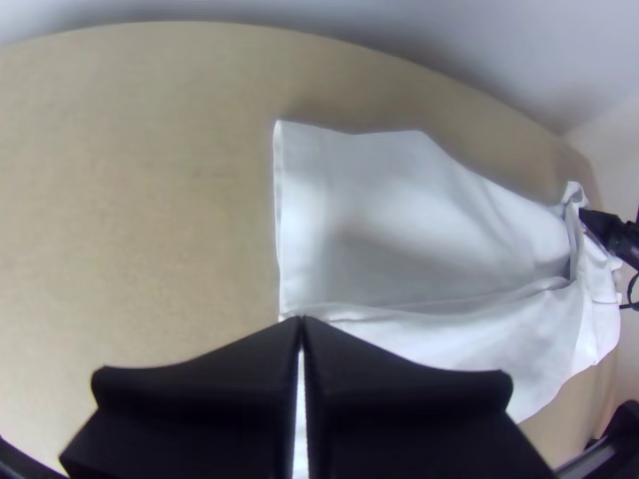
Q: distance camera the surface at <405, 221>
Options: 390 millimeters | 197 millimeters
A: 197 millimeters
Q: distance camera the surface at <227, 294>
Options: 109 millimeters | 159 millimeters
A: 159 millimeters
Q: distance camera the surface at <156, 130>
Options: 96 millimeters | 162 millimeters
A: 162 millimeters
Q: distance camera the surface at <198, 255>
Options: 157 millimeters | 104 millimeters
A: 157 millimeters
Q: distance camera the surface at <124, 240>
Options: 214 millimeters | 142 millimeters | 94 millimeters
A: 142 millimeters
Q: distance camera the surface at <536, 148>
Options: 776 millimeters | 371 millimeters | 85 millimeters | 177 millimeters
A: 371 millimeters
